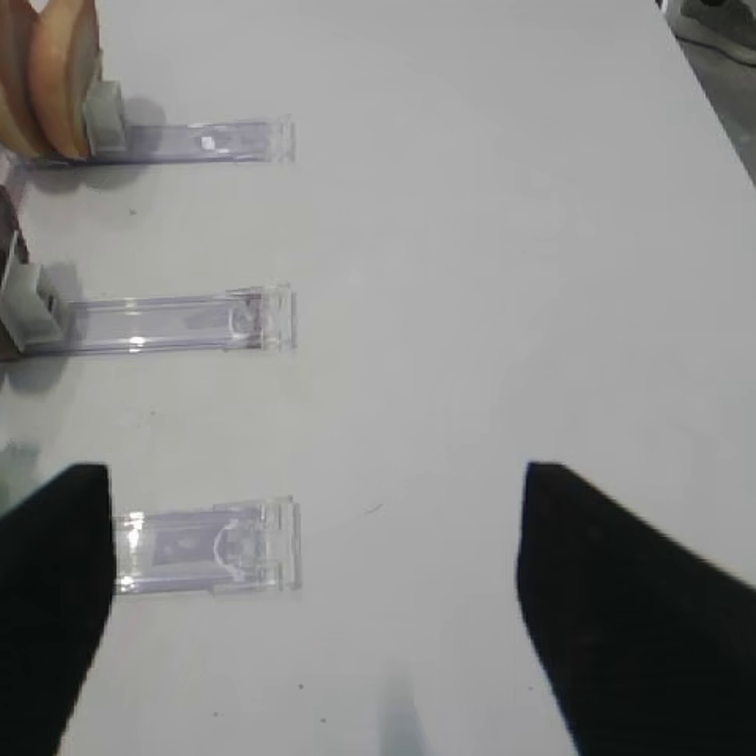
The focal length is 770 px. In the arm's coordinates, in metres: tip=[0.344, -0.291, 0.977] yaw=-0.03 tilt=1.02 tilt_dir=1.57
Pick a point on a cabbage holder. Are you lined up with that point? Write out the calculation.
Cabbage holder: pixel (203, 548)
Going straight down, the gripper lands at: (341, 749)
Error right in the picture ≈ -0.058 m
Error up in the picture ≈ 0.077 m
Picture right, in the arm's axes = (cos(yaw), sin(yaw)) = (cos(-0.03), sin(-0.03)) = (1.000, -0.030)
Picture up, in the arm's axes = (-sin(yaw), cos(yaw)) = (0.030, 1.000)
Move = error right · picture right + error up · picture up = -0.058 · (1.000, -0.030) + 0.077 · (0.030, 1.000) = (-0.056, 0.079) m
New position = tip + move = (0.344, -0.291) + (-0.056, 0.079) = (0.288, -0.212) m
Distance to move = √((-0.056)² + 0.079²) = 0.097 m
Lined up (within 0.02 m)? 0.097 ≥ 0.02, so no
